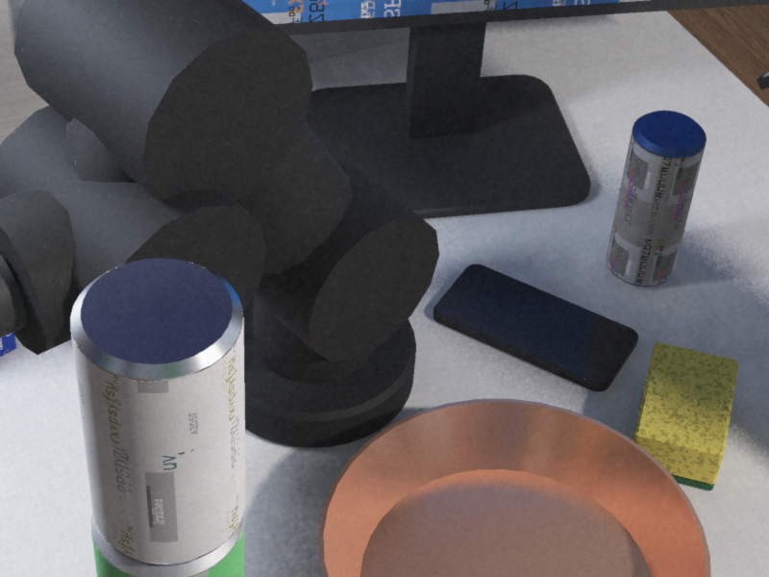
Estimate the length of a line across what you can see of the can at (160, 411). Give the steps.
Physical span ≈ 6.4 cm
Edge pixels: (81, 416), (244, 406)
Apparent span = √((244 − 81)² + (416 − 406)²) = 163 px
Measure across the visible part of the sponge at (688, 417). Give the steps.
Physical span ≈ 5.9 cm
Edge pixels: (640, 406), (727, 426)
Apparent span = √((727 − 640)² + (426 − 406)²) = 89 px
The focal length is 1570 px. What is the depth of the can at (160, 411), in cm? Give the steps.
Depth = focal length × physical span ÷ apparent span = 1570 × 6.4 ÷ 163 = 61.6 cm
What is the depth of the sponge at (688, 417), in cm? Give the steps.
Depth = focal length × physical span ÷ apparent span = 1570 × 5.9 ÷ 89 = 104.1 cm
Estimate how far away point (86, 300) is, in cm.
60.4
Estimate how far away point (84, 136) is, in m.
0.823
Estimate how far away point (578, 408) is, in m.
1.104
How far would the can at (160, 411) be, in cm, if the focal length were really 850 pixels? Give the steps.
Depth = focal length × physical span ÷ apparent span = 850 × 6.4 ÷ 163 = 33.4 cm
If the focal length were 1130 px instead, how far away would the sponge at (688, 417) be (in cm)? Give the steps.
Depth = focal length × physical span ÷ apparent span = 1130 × 5.9 ÷ 89 = 74.9 cm
